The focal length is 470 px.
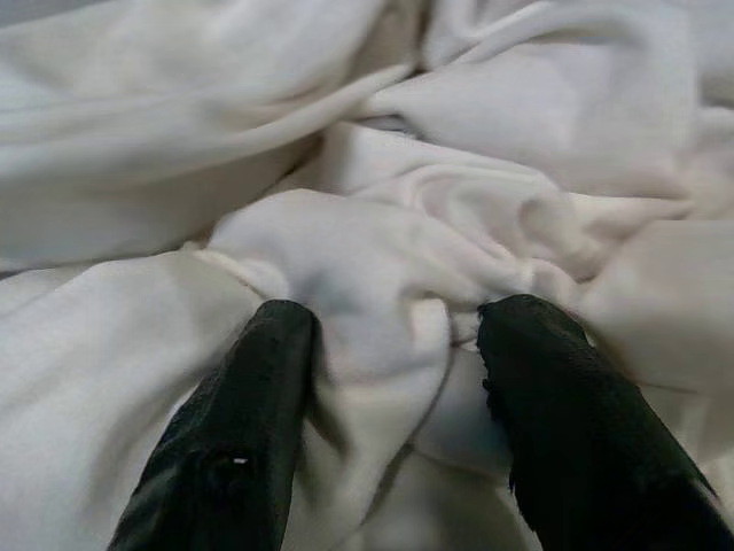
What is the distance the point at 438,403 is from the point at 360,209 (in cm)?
4.3

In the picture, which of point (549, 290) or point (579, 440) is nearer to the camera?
point (579, 440)

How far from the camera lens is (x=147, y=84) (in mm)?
91

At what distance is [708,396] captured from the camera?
0.289 feet

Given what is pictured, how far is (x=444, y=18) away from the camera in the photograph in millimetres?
109

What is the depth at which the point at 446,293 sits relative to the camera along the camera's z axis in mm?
95

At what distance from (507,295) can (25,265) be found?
4.00 inches

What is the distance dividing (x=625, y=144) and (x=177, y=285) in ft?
0.311

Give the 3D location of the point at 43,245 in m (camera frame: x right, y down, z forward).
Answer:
(-0.067, -0.005, 0.094)

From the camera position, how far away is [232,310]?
95 millimetres

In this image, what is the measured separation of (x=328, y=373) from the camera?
3.58 inches

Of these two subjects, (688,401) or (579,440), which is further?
(688,401)

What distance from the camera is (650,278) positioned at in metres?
0.088

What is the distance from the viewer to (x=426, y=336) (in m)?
0.090

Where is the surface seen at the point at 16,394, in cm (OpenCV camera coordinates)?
(-5.9, 2.1, 7.7)

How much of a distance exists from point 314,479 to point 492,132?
8.0 centimetres

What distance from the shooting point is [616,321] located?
0.089m

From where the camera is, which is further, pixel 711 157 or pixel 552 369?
pixel 711 157

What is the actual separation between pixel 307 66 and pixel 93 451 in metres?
0.082

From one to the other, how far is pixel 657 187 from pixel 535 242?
2.7 cm

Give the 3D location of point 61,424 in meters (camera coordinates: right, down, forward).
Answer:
(-0.051, 0.025, 0.076)
